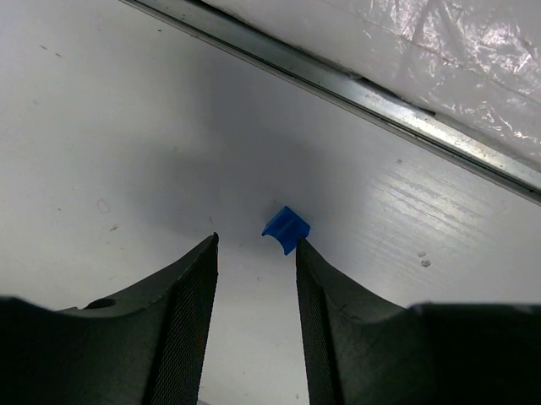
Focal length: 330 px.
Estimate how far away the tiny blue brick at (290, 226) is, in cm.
16.5
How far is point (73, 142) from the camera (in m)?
0.166
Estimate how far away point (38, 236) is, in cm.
19.6
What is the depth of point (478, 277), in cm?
14.9
